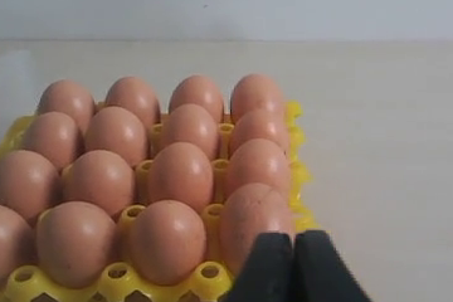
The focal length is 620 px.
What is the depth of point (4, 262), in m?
0.33
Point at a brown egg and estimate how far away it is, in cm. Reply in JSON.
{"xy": [77, 235], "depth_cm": 32.9}
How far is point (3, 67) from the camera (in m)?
0.51
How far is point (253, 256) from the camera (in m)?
0.10
